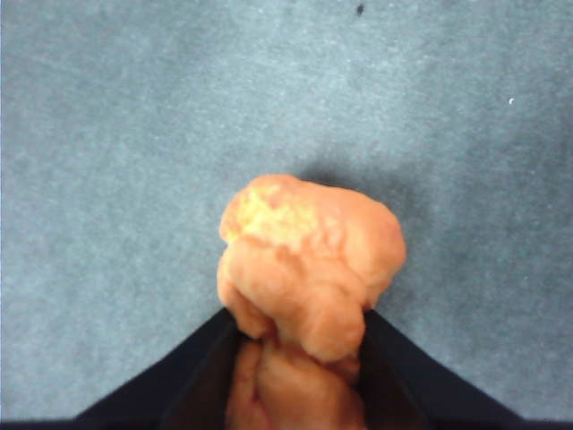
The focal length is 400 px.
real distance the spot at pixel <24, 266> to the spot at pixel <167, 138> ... 74 millimeters
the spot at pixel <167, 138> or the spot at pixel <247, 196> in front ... The spot at pixel <247, 196>
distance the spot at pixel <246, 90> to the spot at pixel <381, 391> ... 112 millimeters
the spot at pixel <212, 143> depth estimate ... 151 millimeters
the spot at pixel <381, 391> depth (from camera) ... 89 millimeters
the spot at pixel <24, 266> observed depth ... 155 millimeters
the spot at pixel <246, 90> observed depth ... 151 millimeters
